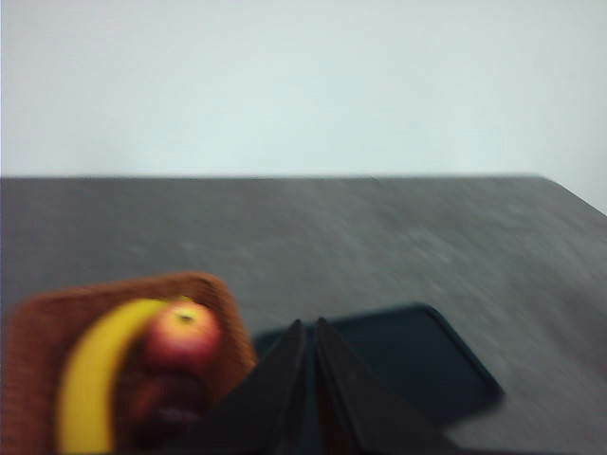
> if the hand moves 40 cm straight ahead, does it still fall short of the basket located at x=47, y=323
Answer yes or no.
No
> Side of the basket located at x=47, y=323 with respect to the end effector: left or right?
Left
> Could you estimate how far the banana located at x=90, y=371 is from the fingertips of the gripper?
About 322 mm
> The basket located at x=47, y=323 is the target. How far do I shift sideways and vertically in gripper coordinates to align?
248 mm left / 156 mm down
